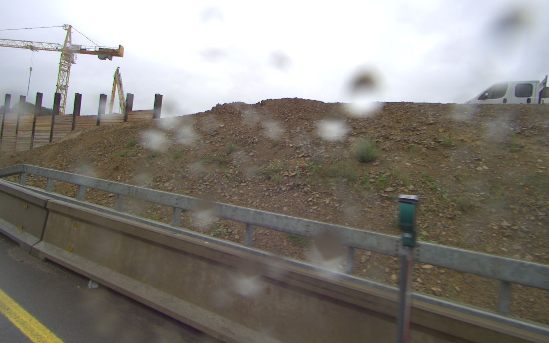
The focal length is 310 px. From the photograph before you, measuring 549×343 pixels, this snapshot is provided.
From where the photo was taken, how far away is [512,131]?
9323 millimetres

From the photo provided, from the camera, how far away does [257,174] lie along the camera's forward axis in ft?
31.0

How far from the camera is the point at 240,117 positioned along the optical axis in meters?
14.1

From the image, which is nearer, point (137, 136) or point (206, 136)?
point (206, 136)

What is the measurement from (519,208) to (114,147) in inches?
578

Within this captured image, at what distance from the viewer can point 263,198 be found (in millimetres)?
8211

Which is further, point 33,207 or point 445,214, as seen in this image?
point 445,214

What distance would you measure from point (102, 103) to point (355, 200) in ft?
76.3

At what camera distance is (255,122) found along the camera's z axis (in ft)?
43.8

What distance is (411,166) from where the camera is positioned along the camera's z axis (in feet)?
27.9

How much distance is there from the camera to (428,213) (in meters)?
6.60

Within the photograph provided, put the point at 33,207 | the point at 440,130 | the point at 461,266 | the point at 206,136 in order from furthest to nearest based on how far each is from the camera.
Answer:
the point at 206,136 → the point at 440,130 → the point at 461,266 → the point at 33,207

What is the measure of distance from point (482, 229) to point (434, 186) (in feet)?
5.41

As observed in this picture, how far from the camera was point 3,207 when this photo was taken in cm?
533

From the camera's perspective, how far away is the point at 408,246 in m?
5.82

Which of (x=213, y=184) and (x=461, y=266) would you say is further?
(x=213, y=184)

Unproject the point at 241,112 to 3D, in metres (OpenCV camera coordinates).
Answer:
(-1.58, -2.68, 14.69)

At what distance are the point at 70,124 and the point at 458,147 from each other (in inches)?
1094

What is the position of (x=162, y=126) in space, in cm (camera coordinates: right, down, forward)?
(-557, -214, 1530)

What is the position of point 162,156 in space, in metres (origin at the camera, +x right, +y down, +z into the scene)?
(-4.32, -0.54, 11.85)

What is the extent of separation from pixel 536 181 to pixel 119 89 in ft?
172

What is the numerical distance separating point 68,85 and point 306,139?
88395 millimetres

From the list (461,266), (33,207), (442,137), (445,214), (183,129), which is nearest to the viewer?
(33,207)
